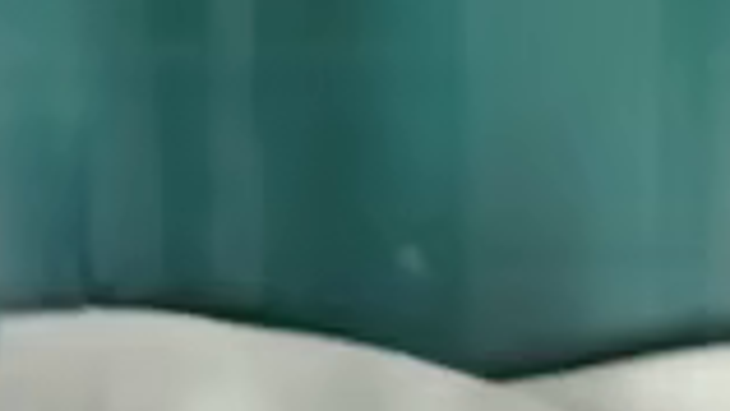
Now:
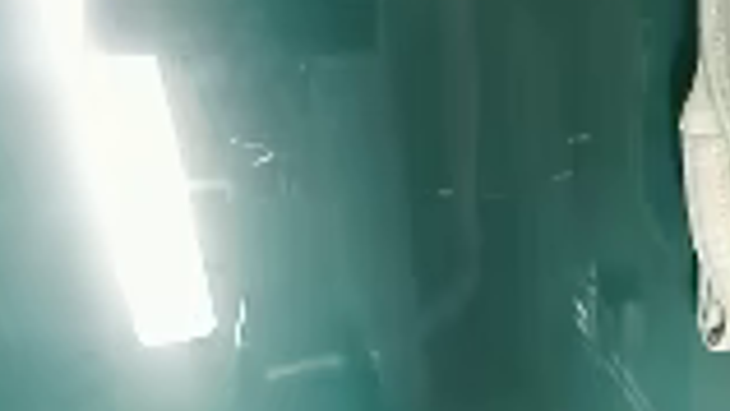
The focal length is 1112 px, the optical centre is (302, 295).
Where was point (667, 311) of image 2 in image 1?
out of view
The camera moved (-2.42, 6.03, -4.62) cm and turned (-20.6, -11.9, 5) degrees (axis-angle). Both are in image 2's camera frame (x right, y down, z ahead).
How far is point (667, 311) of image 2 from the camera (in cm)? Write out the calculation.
In image 1: out of view, so can't triangulate
Depth ≈ 34.1 cm
